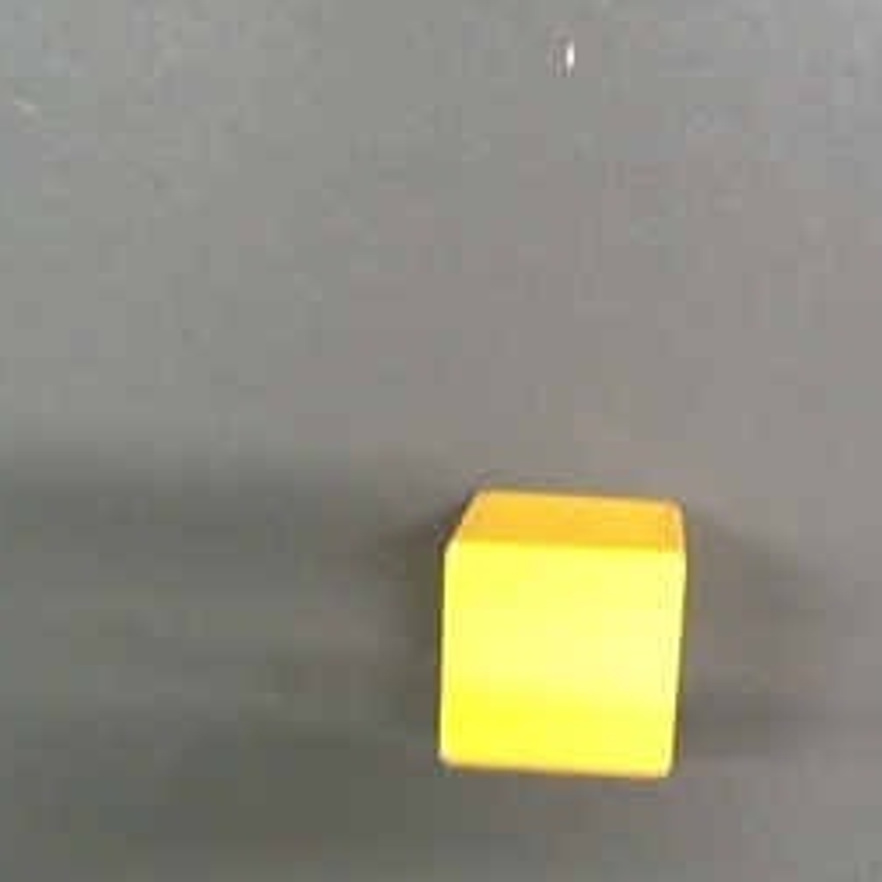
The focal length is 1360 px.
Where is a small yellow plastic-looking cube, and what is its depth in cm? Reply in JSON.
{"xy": [565, 586], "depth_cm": 28.1}
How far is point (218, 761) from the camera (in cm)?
34.4
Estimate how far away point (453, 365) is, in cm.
32.2
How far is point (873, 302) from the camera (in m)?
0.318
